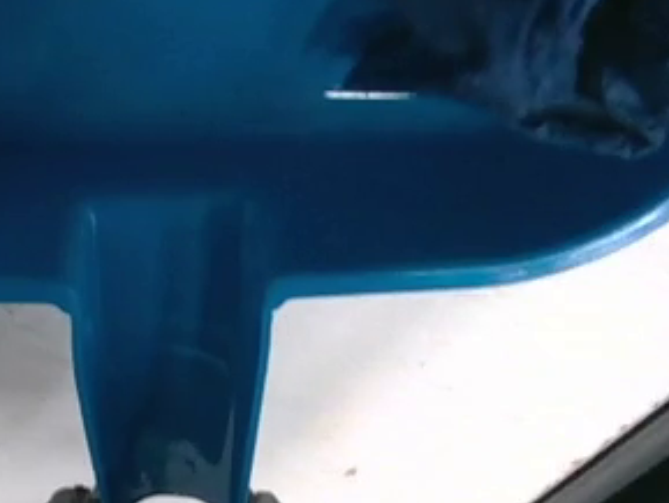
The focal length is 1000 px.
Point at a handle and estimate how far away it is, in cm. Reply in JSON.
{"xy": [172, 307], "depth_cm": 11.1}
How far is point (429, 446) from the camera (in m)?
0.182
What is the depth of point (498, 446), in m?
0.184
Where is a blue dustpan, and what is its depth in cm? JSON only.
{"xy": [151, 186], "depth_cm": 10.8}
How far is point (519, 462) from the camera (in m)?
0.188
